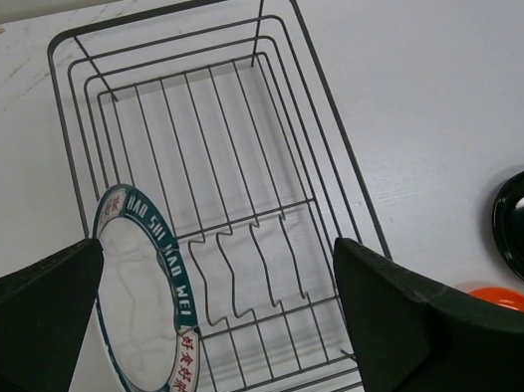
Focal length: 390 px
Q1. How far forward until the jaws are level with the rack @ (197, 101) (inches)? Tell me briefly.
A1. The approach-axis offset between the TCP and the rack @ (197, 101) is 12.6in.

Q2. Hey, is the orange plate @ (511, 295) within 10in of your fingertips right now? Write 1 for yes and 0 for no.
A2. 0

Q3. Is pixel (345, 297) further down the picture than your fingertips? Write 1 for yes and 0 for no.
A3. 1.

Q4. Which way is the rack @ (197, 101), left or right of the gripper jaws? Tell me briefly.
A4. For alignment with the rack @ (197, 101), the direction of travel is left.

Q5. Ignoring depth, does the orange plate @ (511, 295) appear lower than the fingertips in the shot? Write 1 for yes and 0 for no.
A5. 1.

